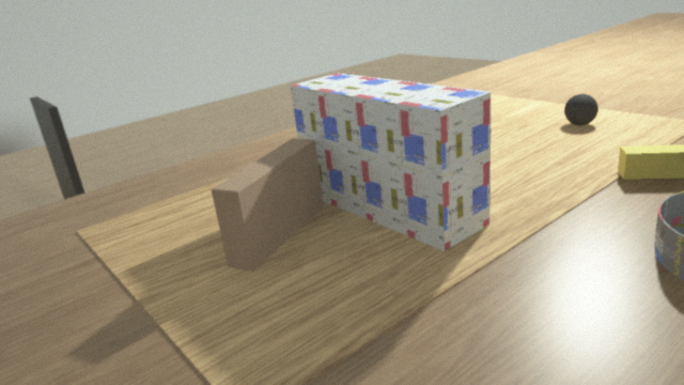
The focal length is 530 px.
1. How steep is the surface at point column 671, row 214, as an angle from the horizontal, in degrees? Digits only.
88
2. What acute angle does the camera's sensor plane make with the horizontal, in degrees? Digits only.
67
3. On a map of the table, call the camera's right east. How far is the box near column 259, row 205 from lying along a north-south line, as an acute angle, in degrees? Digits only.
28
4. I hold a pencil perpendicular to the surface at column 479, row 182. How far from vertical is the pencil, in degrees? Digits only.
90
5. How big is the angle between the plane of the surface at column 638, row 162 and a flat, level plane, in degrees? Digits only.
90
